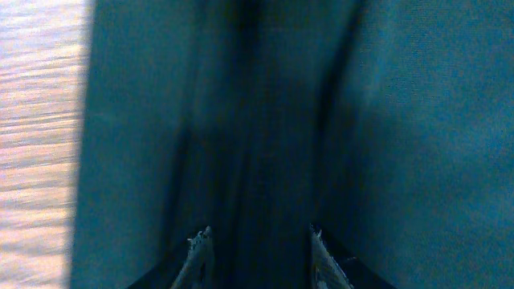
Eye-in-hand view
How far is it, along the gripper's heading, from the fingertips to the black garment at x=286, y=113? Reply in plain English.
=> Only counting the approach direction, the black garment at x=286, y=113 is forward of the fingertip plane by 3.3 centimetres.
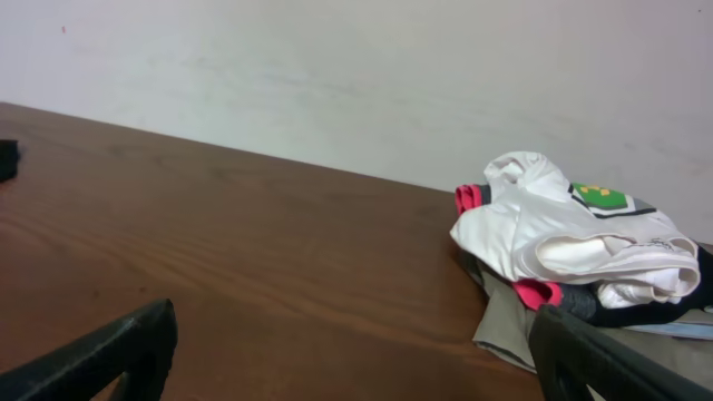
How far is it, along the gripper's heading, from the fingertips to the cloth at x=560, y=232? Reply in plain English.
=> Only counting the approach direction, the cloth at x=560, y=232 is forward of the fingertip plane by 22.3 centimetres.
